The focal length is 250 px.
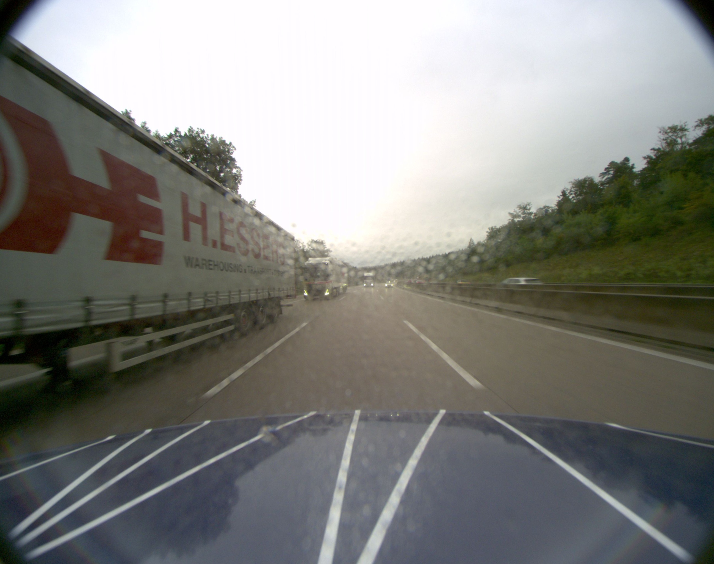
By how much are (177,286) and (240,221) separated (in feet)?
10.4

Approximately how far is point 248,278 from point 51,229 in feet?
15.8

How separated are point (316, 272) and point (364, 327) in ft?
52.1

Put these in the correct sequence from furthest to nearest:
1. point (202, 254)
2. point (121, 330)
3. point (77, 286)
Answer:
point (202, 254) → point (121, 330) → point (77, 286)

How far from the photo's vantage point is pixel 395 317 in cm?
1133

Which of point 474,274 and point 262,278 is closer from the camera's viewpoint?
point 262,278

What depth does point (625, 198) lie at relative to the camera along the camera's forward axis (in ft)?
196

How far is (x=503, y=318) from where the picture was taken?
402 inches

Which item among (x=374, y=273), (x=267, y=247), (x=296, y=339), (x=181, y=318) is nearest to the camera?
(x=181, y=318)

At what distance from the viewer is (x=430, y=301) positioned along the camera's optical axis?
1899cm

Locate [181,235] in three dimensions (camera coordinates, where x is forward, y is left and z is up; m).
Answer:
(4.71, 3.32, 0.93)

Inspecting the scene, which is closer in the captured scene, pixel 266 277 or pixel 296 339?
pixel 296 339

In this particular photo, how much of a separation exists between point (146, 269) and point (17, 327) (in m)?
1.64

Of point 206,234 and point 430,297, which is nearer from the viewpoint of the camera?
point 206,234

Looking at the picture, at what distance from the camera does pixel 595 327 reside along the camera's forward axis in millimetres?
7168

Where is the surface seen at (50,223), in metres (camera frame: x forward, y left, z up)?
(2.72, 3.34, 0.66)

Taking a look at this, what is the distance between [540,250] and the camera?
51205mm

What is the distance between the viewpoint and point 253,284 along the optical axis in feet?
25.5

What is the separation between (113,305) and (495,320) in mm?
10782

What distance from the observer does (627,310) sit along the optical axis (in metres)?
6.44

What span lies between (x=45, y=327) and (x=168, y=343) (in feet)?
6.17

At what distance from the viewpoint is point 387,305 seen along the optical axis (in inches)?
670

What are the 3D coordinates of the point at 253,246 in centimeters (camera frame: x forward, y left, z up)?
(785, 328, 119)
